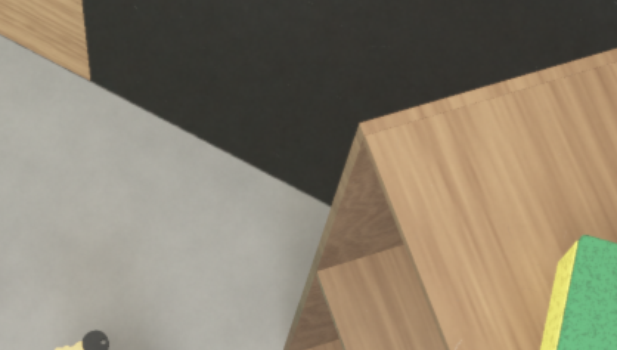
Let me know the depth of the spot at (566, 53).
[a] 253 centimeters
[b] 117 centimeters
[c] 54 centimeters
b
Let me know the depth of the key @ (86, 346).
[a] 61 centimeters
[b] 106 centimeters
b
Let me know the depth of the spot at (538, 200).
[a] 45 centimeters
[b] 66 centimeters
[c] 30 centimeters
b
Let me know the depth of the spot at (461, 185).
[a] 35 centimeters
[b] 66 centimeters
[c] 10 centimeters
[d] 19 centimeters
b
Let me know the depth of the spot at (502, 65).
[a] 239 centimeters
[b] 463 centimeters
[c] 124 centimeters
c
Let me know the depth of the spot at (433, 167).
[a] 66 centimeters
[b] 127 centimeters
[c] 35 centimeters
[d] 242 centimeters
a
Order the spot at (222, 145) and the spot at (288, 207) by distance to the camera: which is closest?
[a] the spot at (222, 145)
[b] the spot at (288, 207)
b
